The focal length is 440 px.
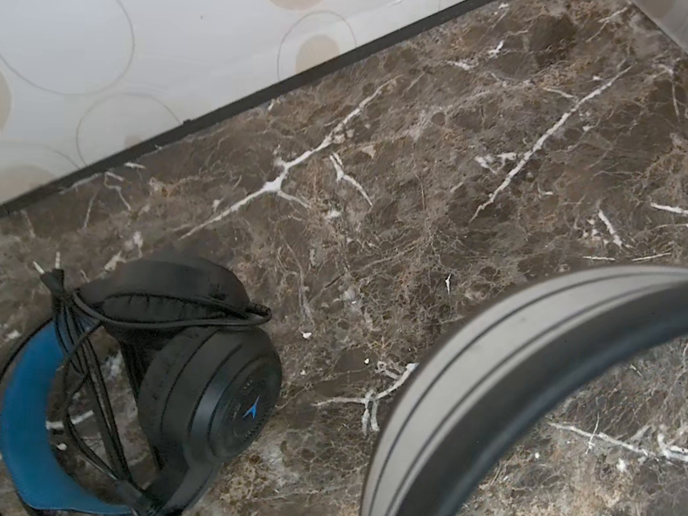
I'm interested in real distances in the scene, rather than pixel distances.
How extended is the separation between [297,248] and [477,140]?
0.218 meters

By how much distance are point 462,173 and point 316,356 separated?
0.228 m

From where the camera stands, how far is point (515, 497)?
320 millimetres

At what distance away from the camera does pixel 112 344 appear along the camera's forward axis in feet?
1.258

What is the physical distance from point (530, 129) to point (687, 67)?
21.4cm

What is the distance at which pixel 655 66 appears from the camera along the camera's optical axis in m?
0.503

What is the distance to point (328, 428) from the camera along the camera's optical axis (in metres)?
0.348

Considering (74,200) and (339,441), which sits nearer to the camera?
(339,441)

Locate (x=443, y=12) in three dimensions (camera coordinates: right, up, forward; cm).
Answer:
(12.4, 27.8, 56.1)

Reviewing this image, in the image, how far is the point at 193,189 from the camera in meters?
0.450

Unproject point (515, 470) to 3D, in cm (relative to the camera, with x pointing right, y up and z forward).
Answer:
(13.7, -15.9, 32.8)

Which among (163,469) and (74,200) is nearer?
(163,469)

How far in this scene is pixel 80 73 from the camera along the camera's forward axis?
1.405 feet

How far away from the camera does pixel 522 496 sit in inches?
12.61

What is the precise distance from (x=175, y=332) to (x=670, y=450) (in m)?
0.392

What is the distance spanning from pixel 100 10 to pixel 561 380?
0.462 m

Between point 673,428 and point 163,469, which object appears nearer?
point 163,469

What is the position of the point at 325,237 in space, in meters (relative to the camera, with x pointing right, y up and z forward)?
(-0.016, 0.016, 0.423)

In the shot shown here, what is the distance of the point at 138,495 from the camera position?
266 millimetres

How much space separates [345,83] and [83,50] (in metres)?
0.245

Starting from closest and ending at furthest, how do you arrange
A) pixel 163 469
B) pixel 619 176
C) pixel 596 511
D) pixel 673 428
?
pixel 163 469, pixel 596 511, pixel 673 428, pixel 619 176

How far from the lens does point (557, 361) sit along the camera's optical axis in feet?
0.204

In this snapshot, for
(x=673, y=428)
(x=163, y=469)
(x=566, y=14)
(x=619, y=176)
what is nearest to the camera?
(x=163, y=469)
